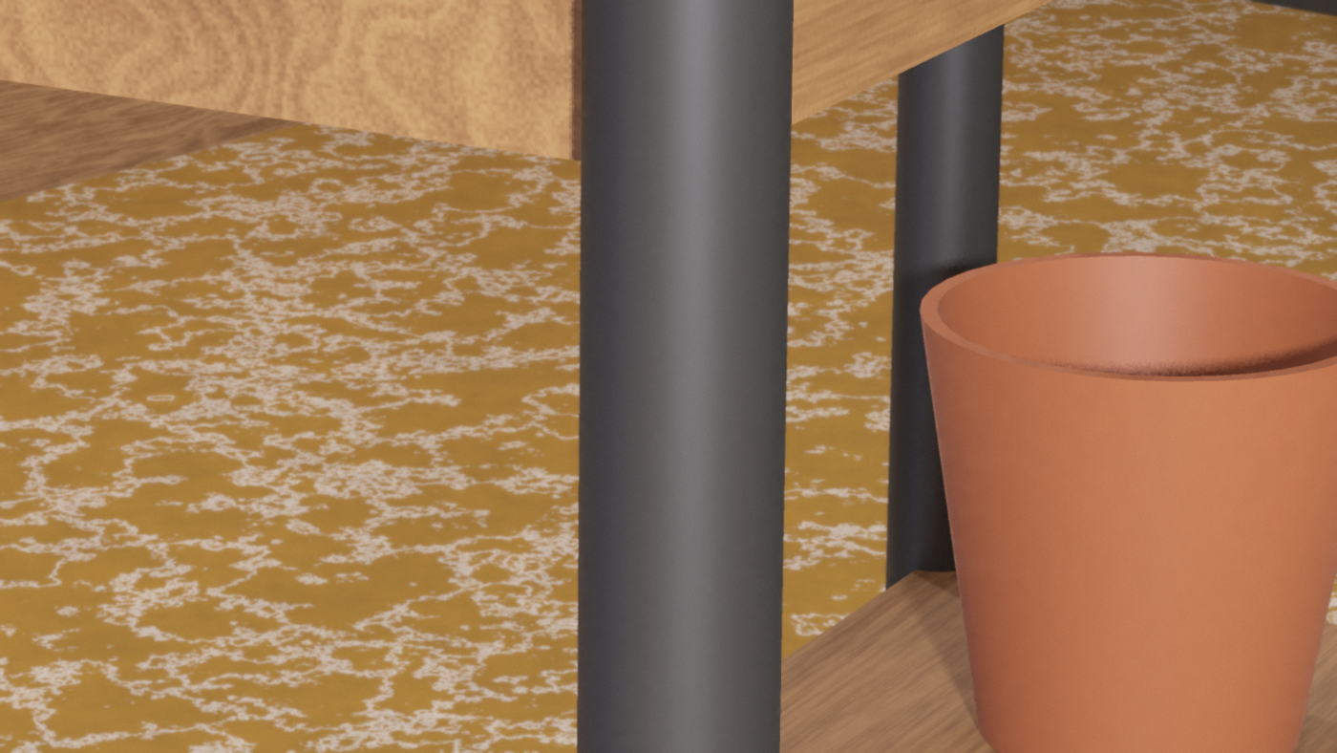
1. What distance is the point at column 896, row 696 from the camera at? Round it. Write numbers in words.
three feet
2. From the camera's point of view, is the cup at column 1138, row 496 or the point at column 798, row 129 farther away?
the point at column 798, row 129
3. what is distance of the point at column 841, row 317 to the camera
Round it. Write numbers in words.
fourteen feet
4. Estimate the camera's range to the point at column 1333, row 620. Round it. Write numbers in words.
twelve feet
